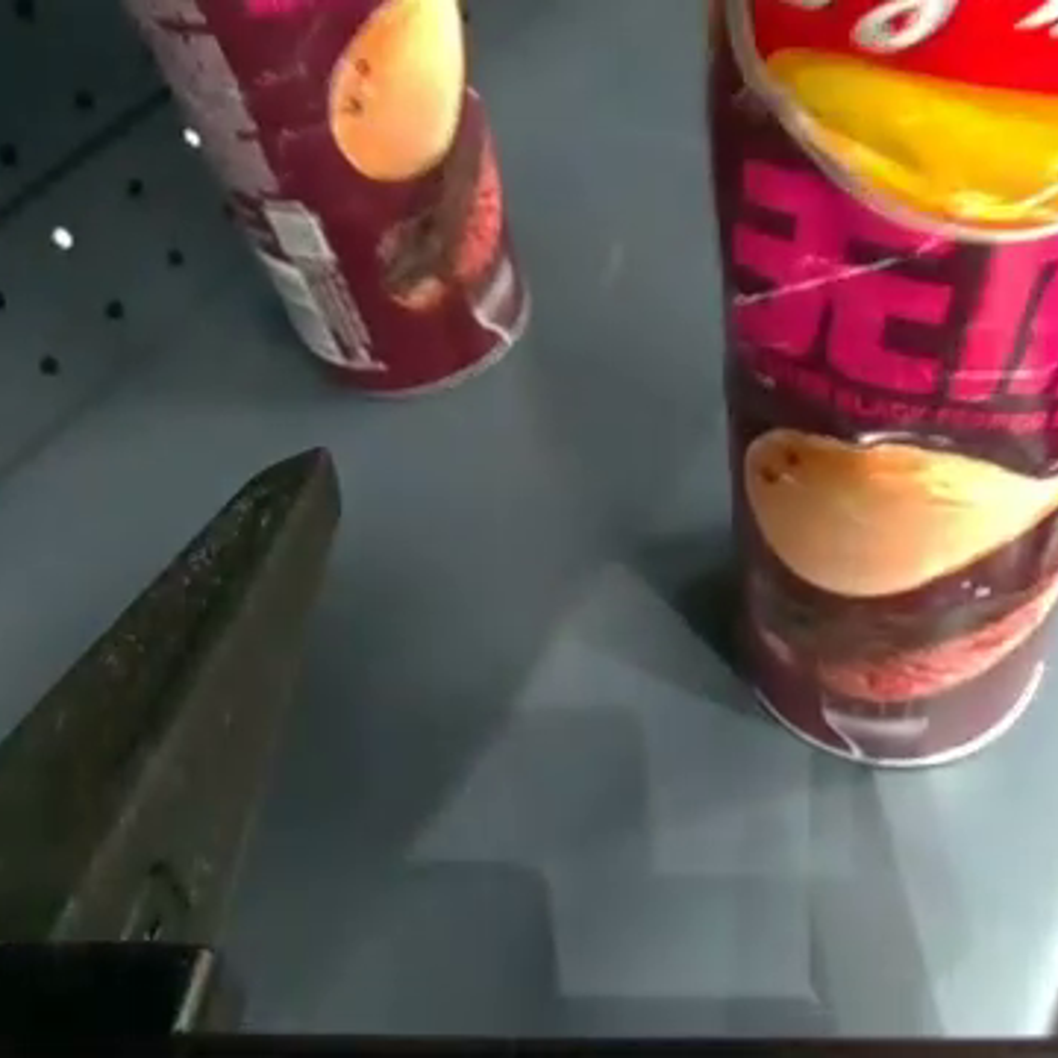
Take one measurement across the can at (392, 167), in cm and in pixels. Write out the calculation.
Physical size ~ 6.3 cm
Edge pixels: (231, 208), (493, 142)
Size in pixels = sqrt((493 - 231)**2 + (208 - 142)**2) = 270 px
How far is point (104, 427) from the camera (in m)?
0.270
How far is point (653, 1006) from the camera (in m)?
0.180
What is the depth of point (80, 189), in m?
0.251
